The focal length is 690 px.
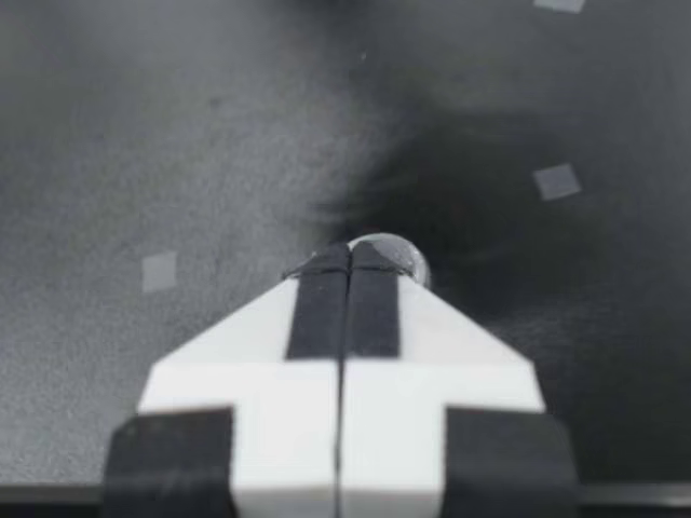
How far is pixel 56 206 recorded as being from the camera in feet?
1.37

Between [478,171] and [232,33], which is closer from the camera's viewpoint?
[478,171]

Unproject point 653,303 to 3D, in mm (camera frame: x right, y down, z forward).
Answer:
(143, 16, 314)

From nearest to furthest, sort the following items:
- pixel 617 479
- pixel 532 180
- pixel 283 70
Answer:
pixel 617 479
pixel 532 180
pixel 283 70

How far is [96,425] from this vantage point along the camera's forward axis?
0.34 meters

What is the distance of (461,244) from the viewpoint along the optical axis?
34.9cm

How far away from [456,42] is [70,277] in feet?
0.88

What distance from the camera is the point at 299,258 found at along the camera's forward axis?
363 millimetres

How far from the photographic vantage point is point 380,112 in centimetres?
40.4

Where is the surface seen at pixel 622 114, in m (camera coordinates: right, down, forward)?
(0.151, -0.083, 0.370)

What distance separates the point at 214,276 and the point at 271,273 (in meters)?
0.03

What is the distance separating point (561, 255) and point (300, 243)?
134 millimetres

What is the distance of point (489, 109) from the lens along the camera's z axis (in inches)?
15.33

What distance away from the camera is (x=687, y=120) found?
360 mm

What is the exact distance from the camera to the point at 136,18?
1.620 feet

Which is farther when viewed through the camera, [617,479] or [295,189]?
[295,189]

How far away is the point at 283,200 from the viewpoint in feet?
1.26

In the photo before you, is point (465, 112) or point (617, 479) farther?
point (465, 112)

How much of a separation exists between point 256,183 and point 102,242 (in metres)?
0.10

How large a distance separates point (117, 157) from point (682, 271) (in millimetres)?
326

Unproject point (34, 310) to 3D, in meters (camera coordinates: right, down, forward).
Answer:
(-0.171, 0.023, 0.382)

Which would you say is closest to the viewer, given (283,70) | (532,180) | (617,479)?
(617,479)

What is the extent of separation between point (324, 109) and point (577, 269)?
177 millimetres
